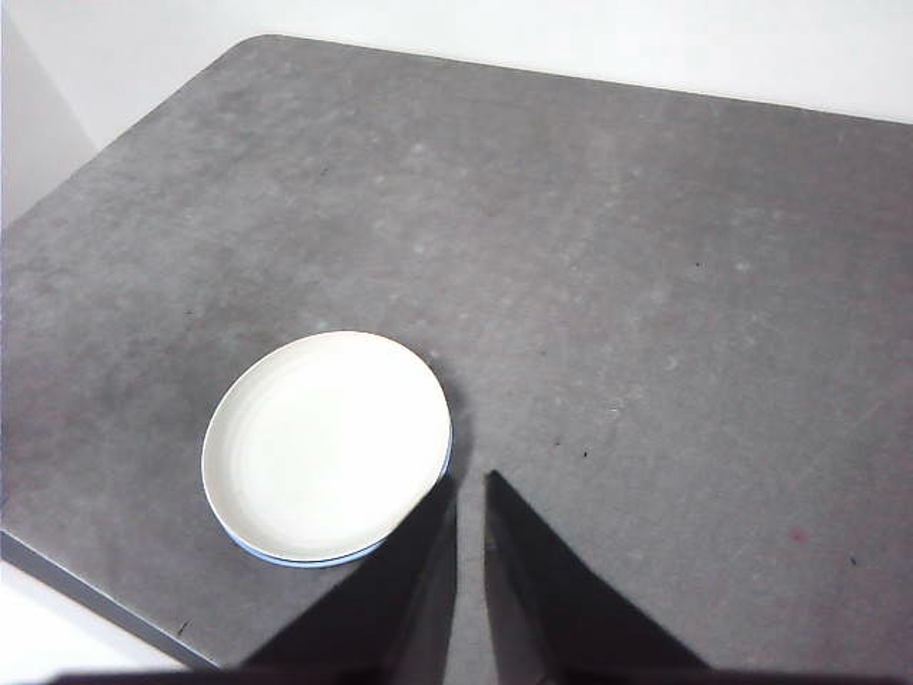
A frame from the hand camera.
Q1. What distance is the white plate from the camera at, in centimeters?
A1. ~54.8 cm

